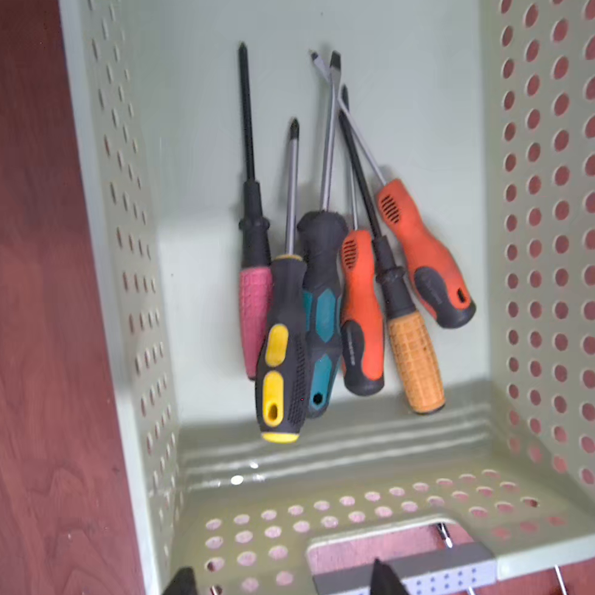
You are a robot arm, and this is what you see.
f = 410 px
* **the orange-and-black screwdriver near column 363, row 335 horizontal side vs hand:** right
* **required lateral move for the pale green perforated bin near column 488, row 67:** right
* **Wrist image vertical direction from the gripper axis for the pale green perforated bin:** up
* **end effector to the orange-and-black screwdriver near column 363, row 335 axial:** 13 centimetres
* **forward distance from the jaw tips along the approach axis to the pale green perforated bin:** 21 centimetres
